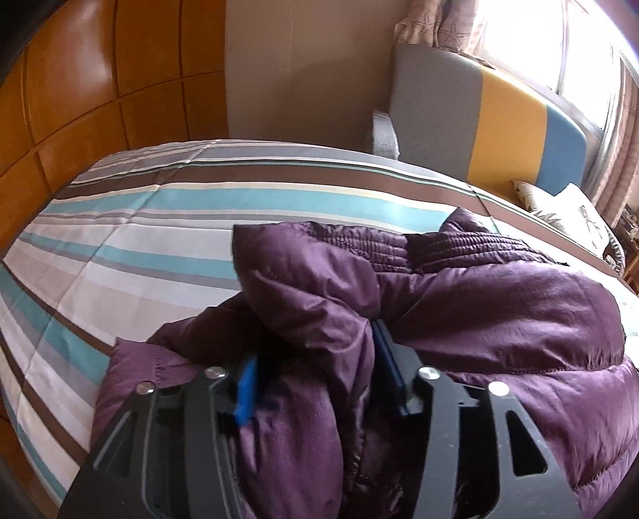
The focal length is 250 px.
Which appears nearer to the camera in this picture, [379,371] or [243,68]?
[379,371]

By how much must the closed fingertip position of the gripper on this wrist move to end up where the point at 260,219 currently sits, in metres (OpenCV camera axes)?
(-0.056, -0.080, 0.095)

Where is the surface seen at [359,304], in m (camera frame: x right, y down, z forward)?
(0.017, 0.017, 0.107)

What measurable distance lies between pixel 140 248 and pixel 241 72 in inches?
60.01

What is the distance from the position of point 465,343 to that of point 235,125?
1.75 meters

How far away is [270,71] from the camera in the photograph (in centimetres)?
107.4

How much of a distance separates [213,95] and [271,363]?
164.5cm

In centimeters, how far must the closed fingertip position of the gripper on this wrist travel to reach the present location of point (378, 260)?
5.0

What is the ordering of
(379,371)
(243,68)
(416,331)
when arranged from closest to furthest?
(379,371), (416,331), (243,68)

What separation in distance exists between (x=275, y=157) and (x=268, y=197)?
114 mm

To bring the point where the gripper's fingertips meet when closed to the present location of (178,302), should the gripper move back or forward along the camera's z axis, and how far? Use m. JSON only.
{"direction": "forward", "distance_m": 0.030}

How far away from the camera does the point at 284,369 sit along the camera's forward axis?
0.303 ft

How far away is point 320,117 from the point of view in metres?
1.21

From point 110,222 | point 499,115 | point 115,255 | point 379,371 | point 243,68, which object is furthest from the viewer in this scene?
point 243,68

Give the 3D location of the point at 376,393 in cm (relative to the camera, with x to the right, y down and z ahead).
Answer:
(2.2, 4.8, 8.3)

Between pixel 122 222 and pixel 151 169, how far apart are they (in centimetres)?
17.0

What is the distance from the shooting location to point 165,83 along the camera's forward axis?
756mm

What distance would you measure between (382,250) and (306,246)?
0.163 feet

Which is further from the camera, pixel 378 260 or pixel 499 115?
pixel 499 115

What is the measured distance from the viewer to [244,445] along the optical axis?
64 mm

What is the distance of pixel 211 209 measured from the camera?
0.24 meters

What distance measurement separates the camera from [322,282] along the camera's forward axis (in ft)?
0.32

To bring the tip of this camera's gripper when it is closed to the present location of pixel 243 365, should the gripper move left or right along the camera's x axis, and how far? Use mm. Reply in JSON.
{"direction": "left", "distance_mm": 28}

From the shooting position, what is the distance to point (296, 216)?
228mm

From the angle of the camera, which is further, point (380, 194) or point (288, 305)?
point (380, 194)

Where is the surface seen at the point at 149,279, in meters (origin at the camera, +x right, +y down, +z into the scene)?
(-0.146, 0.011, 0.173)

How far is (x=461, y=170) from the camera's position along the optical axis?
0.84 m
